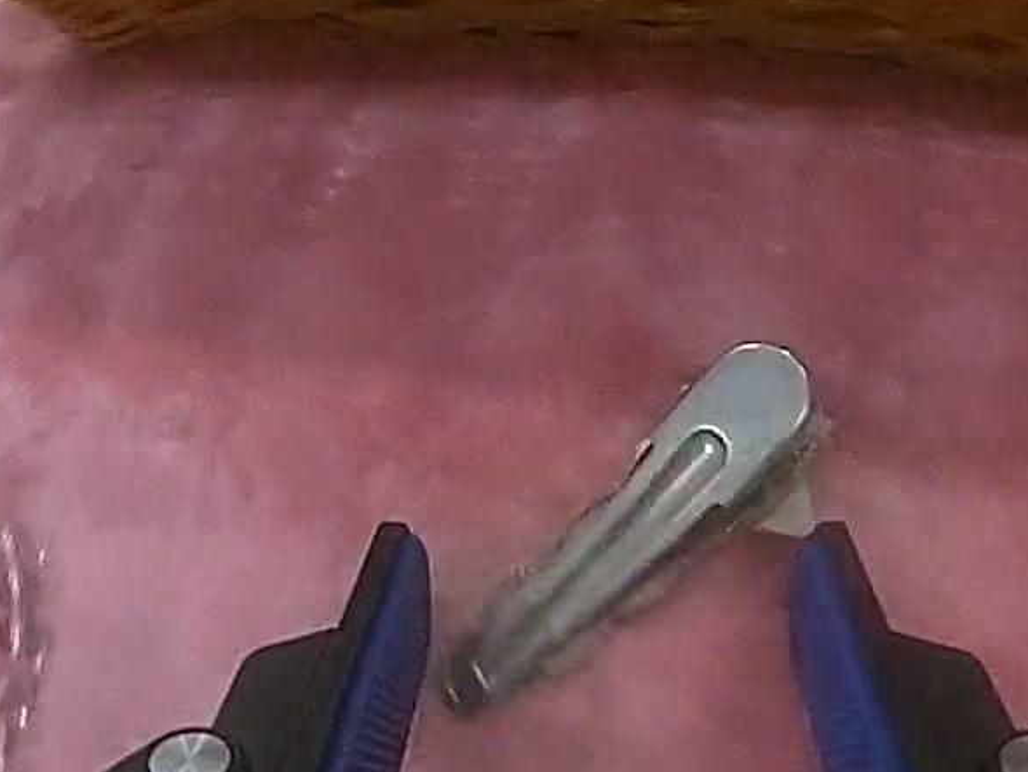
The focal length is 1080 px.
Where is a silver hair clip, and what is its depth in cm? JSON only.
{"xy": [649, 520], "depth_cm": 12.3}
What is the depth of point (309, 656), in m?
0.095
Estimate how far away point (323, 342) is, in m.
0.152
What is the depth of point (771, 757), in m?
0.109
